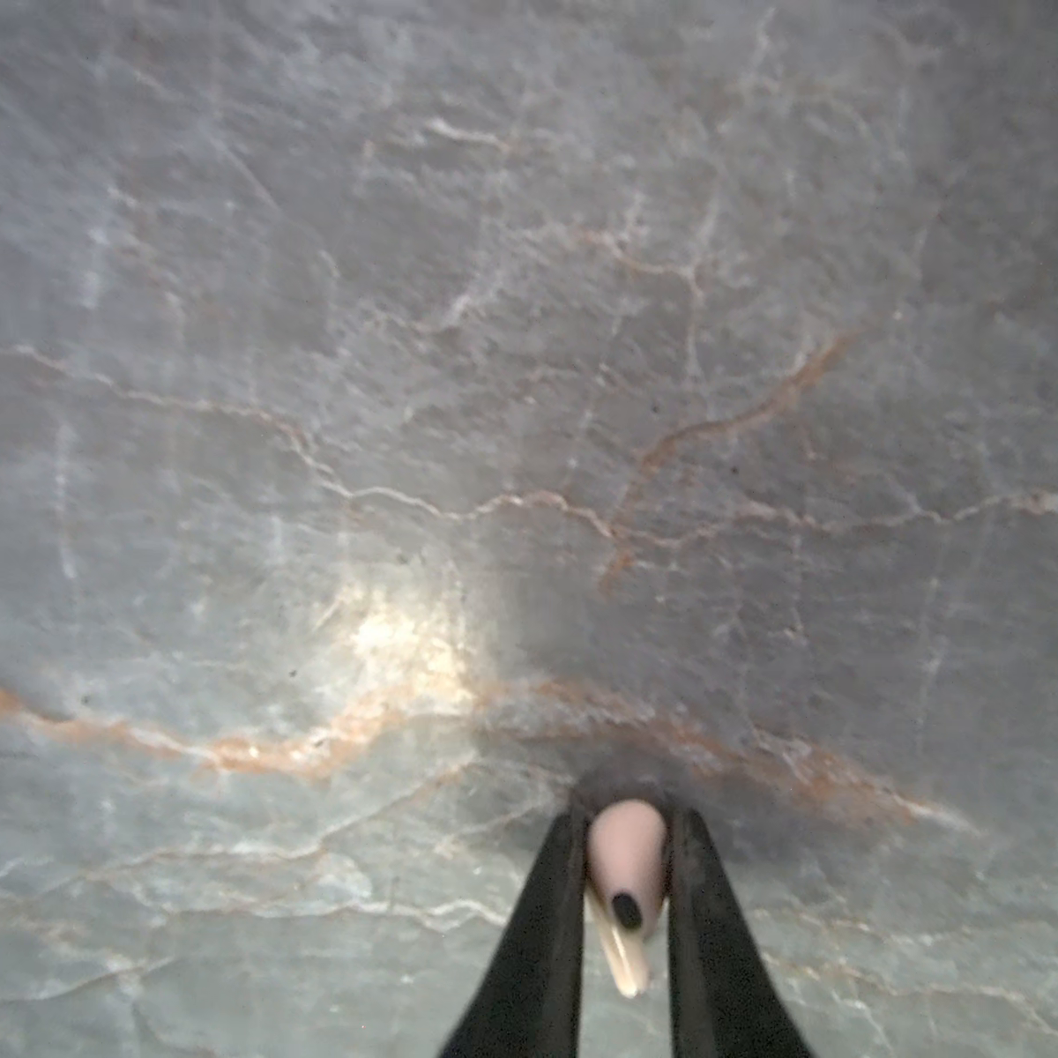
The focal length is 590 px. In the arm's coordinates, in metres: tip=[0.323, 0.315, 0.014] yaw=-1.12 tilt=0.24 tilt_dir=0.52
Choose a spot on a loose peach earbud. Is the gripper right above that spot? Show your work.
Loose peach earbud: at (622, 865)
Spot straight below the gripper: (621, 852)
Gap right in the image ~ 0.000 m
Gap up in the image ~ 0.004 m
Image right, in the arm's axes = (cos(yaw), sin(yaw)) = (cos(-1.12), sin(-1.12)) = (0.436, -0.900)
Image up, in the arm's axes = (-sin(yaw), cos(yaw)) = (0.900, 0.436)
Move = gap right * image right + gap up * image up = 0.000 * (0.436, -0.900) + 0.004 * (0.900, 0.436) = (0.004, 0.002) m
Goal = tip + move = (0.323, 0.315) + (0.004, 0.002) = (0.327, 0.317) m
Distance to move = sqrt(0.004**2 + 0.002**2) = 0.004 m
Lined up (within 0.02 m)? 0.004 < 0.02, so yes
